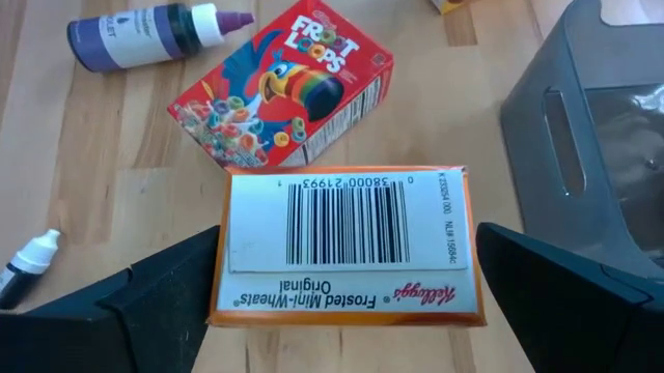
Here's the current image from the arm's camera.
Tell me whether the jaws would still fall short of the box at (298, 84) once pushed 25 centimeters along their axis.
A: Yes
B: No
B

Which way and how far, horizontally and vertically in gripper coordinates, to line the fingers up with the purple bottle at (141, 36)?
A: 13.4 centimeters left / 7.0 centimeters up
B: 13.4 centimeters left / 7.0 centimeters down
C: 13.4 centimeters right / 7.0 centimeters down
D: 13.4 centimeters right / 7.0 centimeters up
A

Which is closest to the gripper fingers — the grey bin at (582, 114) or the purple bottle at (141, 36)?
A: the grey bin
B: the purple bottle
A

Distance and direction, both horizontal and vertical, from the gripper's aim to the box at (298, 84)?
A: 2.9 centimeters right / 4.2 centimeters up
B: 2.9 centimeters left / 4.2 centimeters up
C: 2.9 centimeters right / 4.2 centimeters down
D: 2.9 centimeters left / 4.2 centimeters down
B

